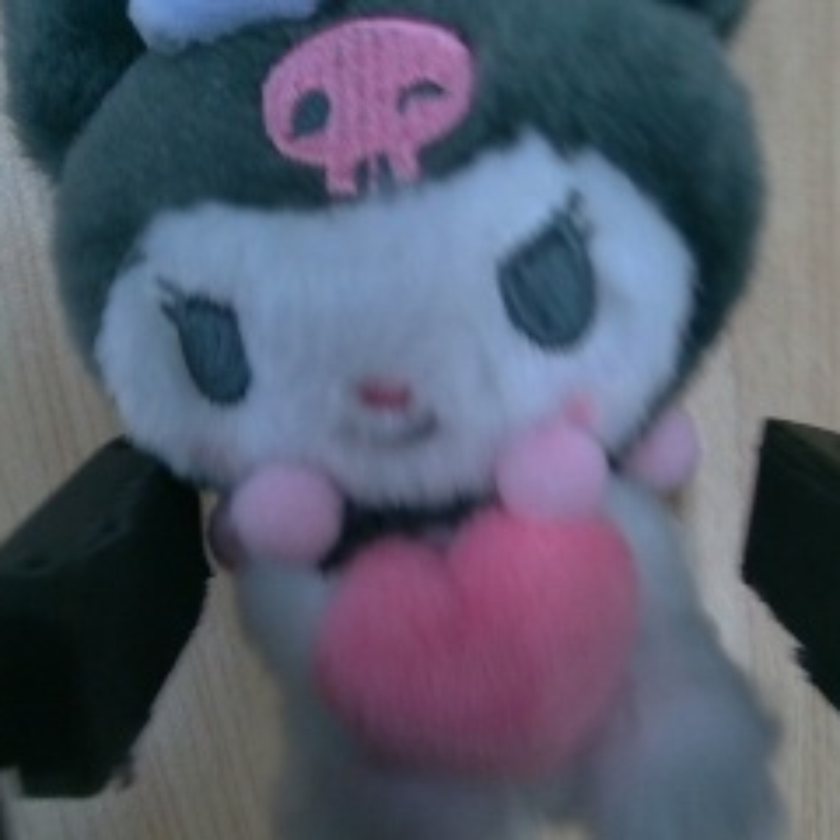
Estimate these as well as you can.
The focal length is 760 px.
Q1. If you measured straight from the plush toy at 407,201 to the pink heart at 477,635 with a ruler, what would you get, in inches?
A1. 1.3 inches

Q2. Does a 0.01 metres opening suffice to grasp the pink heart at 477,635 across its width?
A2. no

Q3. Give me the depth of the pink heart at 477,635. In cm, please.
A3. 6.0 centimetres

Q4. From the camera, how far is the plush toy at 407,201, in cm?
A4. 5.8 centimetres

